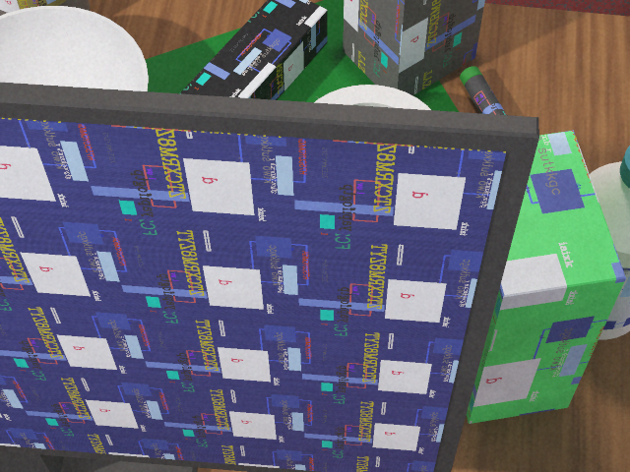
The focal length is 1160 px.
Prompt: Where along the depth axis is point (88, 203), counting from the camera? Reply in plain English.
Response: Close to 0.407 m.

Prompt: between point (596, 276) and point (271, 48) which is further from camera
Reply in plain English.
Response: My answer is point (271, 48).

Prompt: Please determine how far apart point (596, 276) and point (563, 184) are. Reply in plain English.
Response: Approximately 0.058 m.

Prompt: What distance separates point (317, 434) from the camera? Reply in plain English.
Response: Somewhere near 0.573 m.

Prompt: Estimate the distance between the camera and point (289, 389). Reply in plain English.
Response: It's 0.530 m away.

